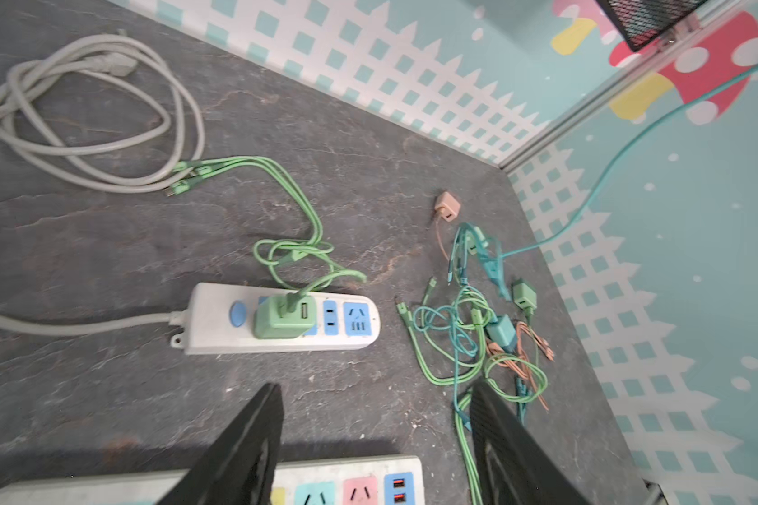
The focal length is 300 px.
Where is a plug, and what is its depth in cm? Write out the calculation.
Position in the image: (285, 317)
Opposite edges: (255, 315), (316, 315)
Apparent size = 316 - 255 = 61 px
Physical size ≈ 5.0 cm
Depth = focal length · physical size / apparent size = 300 · 5.0 / 61 = 24.6 cm
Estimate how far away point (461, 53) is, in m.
0.58
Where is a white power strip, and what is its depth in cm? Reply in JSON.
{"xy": [219, 315], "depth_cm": 25.6}
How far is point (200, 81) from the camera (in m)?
0.39
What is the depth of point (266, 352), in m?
0.29
